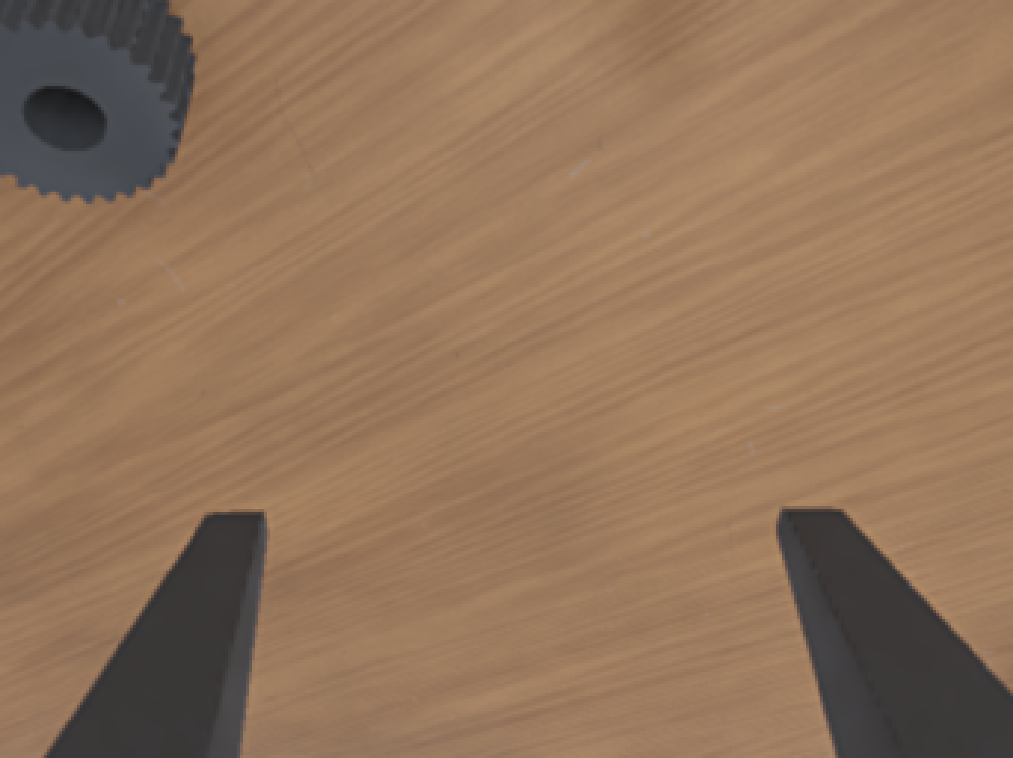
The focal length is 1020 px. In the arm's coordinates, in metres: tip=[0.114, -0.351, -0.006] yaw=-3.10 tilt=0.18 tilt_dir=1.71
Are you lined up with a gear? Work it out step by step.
Gear: at (87, 51)
Where the gripper would land: (490, 192)
Offset right in the picture ~ -0.054 m
Offset up in the picture ~ 0.040 m
Picture right, in the arm's axes = (cos(yaw), sin(yaw)) = (cos(-3.10), sin(-3.10)) = (-0.999, -0.042)
Picture up, in the arm's axes = (-sin(yaw), cos(yaw)) = (0.042, -0.999)
Move = offset right * picture right + offset up * picture up = -0.054 * (-0.999, -0.042) + 0.040 * (0.042, -0.999) = (0.056, -0.038) m
Goal = tip + move = (0.114, -0.351) + (0.056, -0.038) = (0.170, -0.389) m
Distance to move = sqrt(0.056**2 + (-0.038)**2) = 0.068 m
Lined up (within 0.02 m)? 0.068 >= 0.02, so no
